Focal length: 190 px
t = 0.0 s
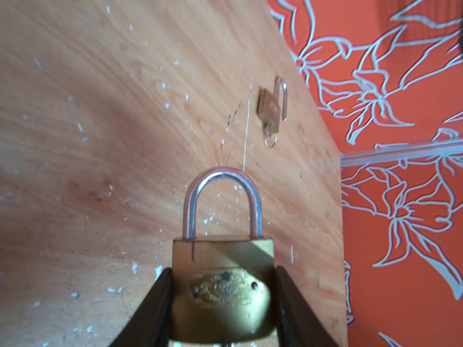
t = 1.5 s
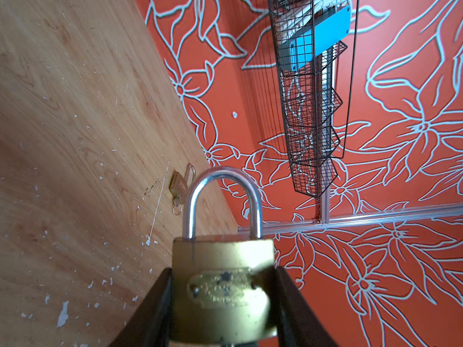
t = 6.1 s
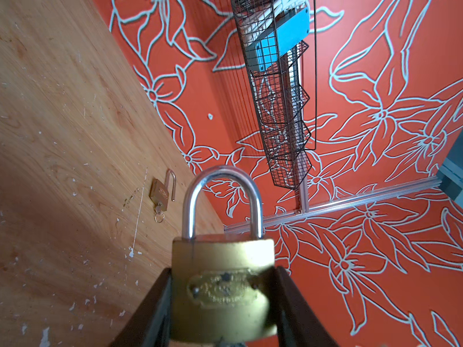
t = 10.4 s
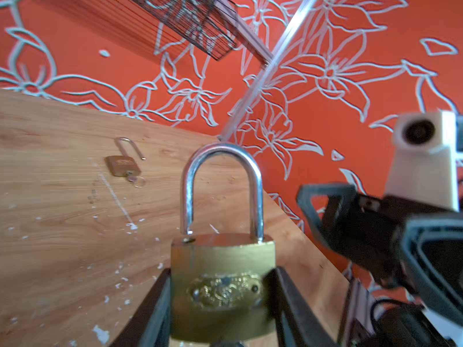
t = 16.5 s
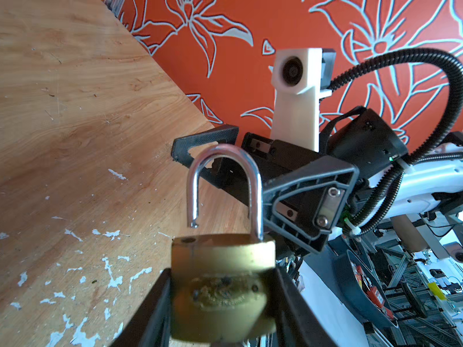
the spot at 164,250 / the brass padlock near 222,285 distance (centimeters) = 25
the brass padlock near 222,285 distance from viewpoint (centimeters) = 8
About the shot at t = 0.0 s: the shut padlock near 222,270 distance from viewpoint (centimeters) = 8
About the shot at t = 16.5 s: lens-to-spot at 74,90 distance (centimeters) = 32
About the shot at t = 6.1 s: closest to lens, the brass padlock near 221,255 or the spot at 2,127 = brass padlock near 221,255
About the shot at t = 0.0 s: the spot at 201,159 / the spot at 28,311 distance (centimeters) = 15
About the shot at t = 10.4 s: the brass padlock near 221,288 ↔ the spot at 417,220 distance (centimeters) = 11
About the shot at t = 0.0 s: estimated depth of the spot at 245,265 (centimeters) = 8
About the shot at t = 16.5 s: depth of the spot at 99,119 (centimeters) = 33
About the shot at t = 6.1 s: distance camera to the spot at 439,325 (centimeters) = 62
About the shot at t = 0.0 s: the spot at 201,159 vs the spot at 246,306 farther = spot at 201,159
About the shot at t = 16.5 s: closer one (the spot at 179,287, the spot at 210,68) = spot at 179,287
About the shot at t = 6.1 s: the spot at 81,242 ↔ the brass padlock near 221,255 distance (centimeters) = 25
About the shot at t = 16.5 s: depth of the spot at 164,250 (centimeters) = 30
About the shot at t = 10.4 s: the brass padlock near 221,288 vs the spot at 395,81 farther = spot at 395,81
